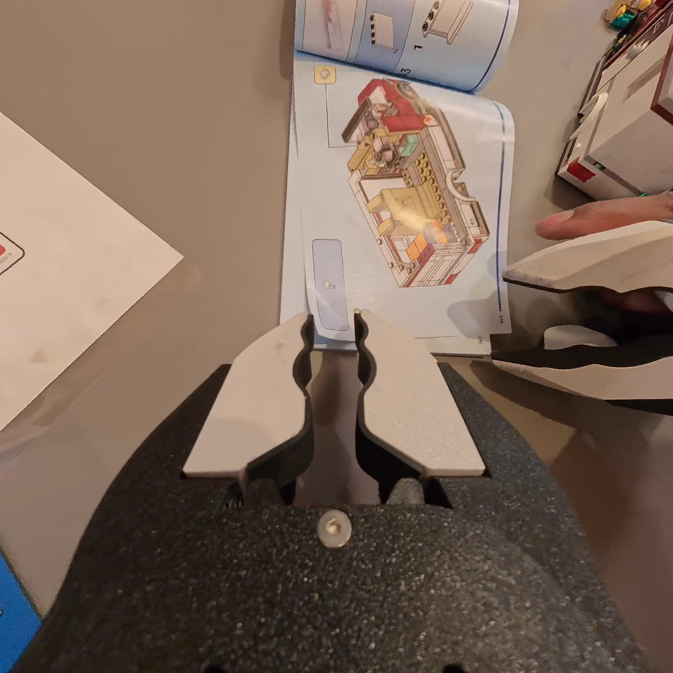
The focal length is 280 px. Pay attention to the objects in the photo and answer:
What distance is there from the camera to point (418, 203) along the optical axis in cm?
18.0

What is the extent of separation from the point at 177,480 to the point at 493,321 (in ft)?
0.597

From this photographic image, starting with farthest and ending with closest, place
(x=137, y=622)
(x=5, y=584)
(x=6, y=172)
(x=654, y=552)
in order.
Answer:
(x=654, y=552) > (x=6, y=172) > (x=5, y=584) > (x=137, y=622)

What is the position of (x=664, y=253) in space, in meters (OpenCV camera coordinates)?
(0.126, -0.032, 0.108)

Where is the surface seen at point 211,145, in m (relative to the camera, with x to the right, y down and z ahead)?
(-0.072, -0.110, 0.163)

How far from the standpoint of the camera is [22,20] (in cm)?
15.3

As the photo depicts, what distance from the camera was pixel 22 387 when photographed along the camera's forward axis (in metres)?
0.128

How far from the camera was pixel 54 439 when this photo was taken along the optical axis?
127 millimetres

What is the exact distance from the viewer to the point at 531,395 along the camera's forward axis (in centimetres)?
17.9

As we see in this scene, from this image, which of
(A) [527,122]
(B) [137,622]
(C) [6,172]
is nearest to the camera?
(B) [137,622]

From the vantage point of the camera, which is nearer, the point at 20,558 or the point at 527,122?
the point at 20,558

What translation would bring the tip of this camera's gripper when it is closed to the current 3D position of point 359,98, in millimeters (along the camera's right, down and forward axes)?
(15, -142, 36)

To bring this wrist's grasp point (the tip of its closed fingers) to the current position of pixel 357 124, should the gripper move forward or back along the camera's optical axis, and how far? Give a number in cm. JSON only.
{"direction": "forward", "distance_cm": 3.5}

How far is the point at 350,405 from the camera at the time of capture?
15.6 centimetres

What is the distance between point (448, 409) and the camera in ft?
0.254

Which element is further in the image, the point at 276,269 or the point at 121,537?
the point at 276,269

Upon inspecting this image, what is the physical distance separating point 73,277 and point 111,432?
0.256ft

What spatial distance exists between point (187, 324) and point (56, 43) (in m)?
0.172

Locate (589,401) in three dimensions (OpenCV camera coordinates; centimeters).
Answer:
(16.7, 4.3, 18.7)

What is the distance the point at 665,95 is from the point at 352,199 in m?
0.173

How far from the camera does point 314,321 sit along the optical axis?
157mm

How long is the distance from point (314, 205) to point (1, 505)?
7.99 inches

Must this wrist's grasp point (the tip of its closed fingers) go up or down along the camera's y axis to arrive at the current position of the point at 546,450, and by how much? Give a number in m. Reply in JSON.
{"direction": "down", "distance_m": 0.080}

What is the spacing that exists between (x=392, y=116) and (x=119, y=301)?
0.195m

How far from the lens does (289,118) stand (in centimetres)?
17.6

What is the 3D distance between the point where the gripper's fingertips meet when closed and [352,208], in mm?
74
